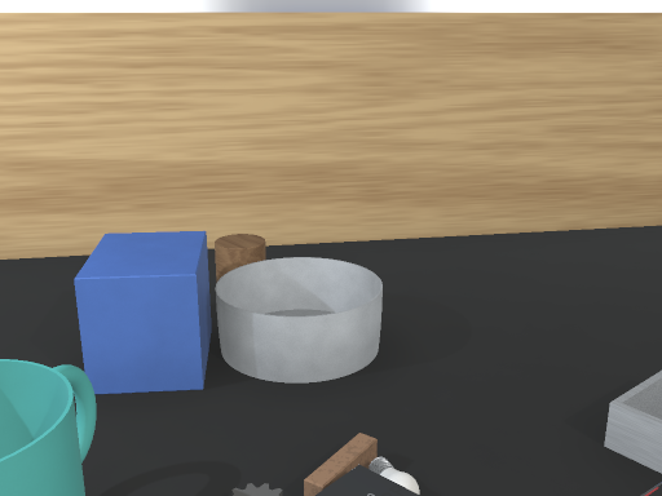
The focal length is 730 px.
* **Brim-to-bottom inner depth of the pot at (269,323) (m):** 0.046 m
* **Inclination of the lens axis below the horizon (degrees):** 18 deg
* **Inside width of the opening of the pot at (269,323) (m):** 0.123 m
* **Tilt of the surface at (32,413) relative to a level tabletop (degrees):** 90 deg
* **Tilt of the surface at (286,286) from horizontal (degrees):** 88 deg
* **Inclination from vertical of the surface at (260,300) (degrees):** 3 deg
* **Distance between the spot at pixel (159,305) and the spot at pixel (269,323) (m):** 0.074 m
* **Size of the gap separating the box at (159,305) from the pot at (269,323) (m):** 0.007 m
